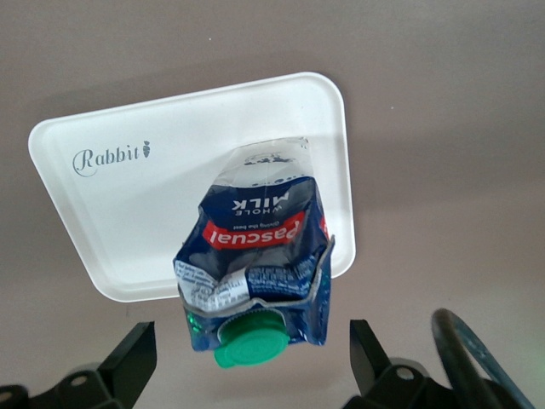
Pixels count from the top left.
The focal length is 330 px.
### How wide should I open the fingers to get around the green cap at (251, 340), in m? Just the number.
0.035

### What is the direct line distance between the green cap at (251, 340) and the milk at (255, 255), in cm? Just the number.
3.6

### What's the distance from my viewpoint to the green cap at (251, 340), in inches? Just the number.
5.6

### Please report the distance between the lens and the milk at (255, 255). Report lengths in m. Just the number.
0.150

